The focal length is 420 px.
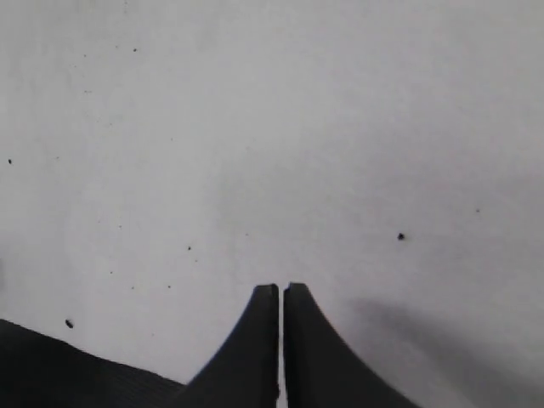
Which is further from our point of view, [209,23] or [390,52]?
[209,23]

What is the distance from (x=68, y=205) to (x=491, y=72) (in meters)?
0.250

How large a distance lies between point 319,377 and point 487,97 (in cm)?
9.3

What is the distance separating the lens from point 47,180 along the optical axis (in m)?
0.289

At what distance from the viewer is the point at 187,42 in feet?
0.665

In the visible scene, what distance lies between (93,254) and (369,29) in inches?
7.85

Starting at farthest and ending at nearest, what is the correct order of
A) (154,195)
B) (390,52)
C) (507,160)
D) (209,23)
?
(154,195), (209,23), (390,52), (507,160)

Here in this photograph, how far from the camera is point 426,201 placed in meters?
0.131

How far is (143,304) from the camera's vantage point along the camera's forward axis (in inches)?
8.63

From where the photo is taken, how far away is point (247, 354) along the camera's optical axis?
81 mm

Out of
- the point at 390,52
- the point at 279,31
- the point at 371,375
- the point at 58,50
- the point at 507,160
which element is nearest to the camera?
the point at 371,375

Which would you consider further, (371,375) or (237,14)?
(237,14)

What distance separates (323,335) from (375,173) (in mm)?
68

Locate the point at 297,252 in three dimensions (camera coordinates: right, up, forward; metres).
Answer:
(0.008, -0.026, 0.160)

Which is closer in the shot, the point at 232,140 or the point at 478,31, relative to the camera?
the point at 478,31

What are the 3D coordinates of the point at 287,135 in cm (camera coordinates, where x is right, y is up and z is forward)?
(0.5, 2.0, 16.4)

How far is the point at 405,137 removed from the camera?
13.5cm

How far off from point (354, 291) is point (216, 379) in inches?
3.19

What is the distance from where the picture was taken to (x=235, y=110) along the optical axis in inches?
7.15

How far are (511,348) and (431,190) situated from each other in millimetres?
48

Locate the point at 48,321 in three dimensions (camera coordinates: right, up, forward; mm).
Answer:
(-153, -92, 284)

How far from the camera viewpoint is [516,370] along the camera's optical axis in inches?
4.51

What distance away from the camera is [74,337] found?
0.262 m
